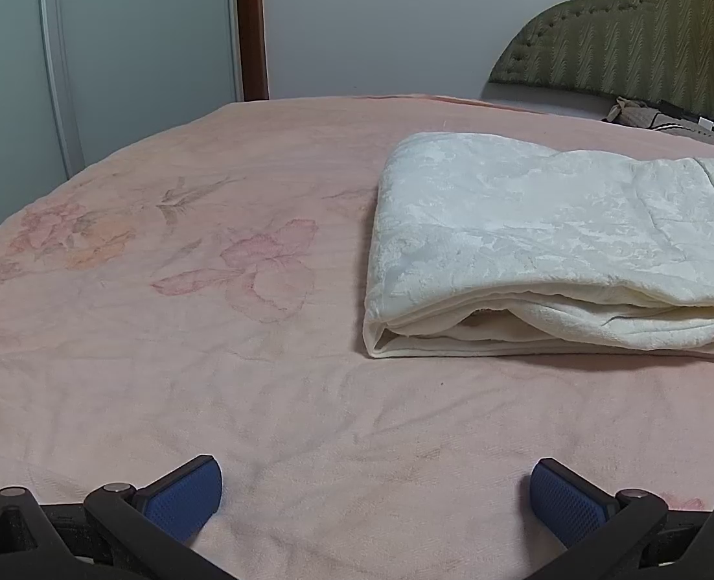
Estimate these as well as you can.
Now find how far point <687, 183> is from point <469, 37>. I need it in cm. 124.4
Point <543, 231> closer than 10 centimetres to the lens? No
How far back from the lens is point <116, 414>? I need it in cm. 16.9
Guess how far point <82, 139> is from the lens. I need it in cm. 84.8
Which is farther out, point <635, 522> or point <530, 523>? point <530, 523>
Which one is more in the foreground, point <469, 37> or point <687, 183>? point <687, 183>
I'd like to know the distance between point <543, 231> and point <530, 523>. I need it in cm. 16.1
